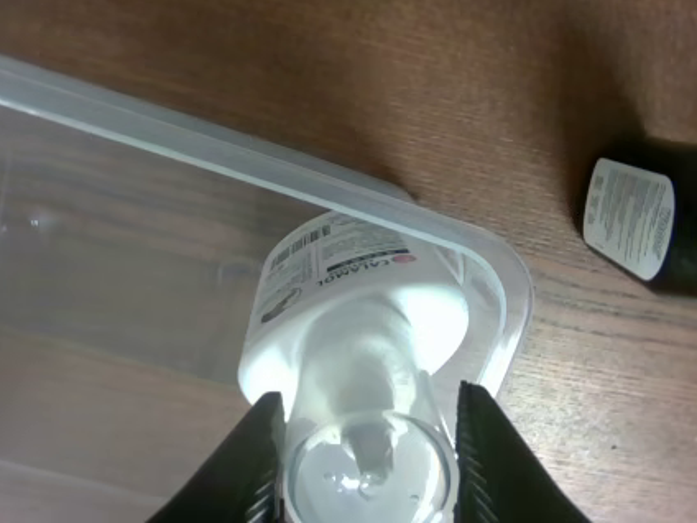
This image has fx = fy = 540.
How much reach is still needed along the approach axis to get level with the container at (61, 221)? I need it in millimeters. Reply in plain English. Counting only the direction the gripper points, the container at (61, 221) is ahead of the jaw tips by 129 millimeters.
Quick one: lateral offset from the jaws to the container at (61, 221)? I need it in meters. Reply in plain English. Laterally, the container at (61, 221) lies away from the gripper tips by 0.121 meters to the left.
